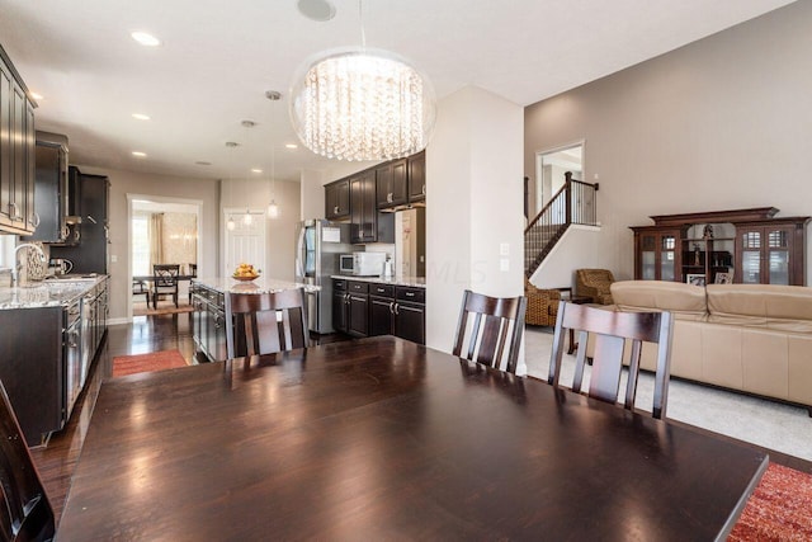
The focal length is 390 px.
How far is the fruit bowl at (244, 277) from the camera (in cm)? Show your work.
Endpoints: (232, 278), (258, 278)
Real span ≈ 26.8 cm
Span in the image = 258 - 232 = 26 px
Depth = focal length · real span / span in the image = 390 · 26.8 / 26 = 402.0 cm
